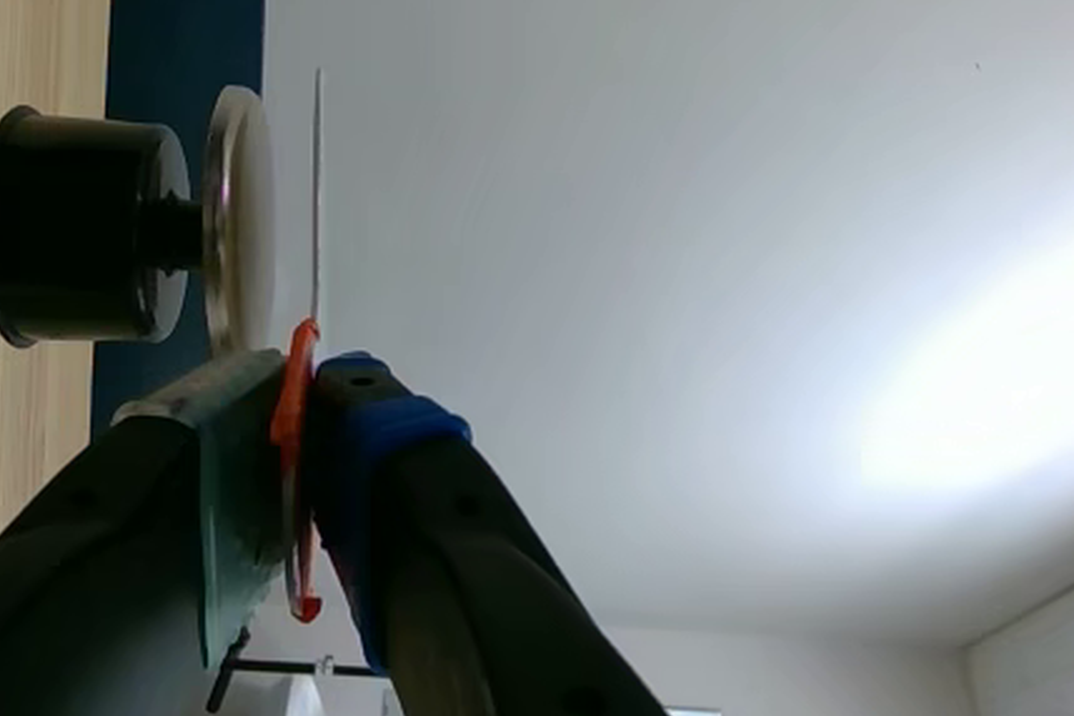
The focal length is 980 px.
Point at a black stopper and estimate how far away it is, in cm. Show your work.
Position in the image: (88, 229)
Edge pixels: (88, 121), (88, 339)
Apparent size = 339 - 121 = 218 px
Physical size: about 3.4 cm
Depth = focal length * physical size / apparent size = 980 * 3.4 / 218 = 15.3 cm
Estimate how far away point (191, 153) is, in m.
0.606
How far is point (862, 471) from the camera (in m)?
1.853
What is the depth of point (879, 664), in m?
2.544
